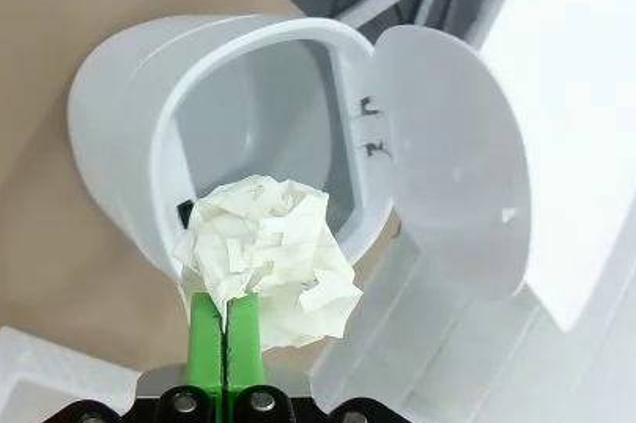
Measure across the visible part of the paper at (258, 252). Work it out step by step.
Actual span ≈ 4.4 cm
Edges: (236, 183), (287, 345)
Span in the image = √((287 - 236)² + (345 - 183)²) = 170 px
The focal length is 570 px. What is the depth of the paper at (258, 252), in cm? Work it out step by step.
Depth = focal length × actual span / span in the image = 570 × 4.4 / 170 = 14.8 cm
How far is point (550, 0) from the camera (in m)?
0.568
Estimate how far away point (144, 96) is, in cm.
22.7
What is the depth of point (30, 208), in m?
0.329
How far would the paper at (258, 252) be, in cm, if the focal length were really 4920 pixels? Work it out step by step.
Depth = focal length × actual span / span in the image = 4920 × 4.4 / 170 = 127.3 cm
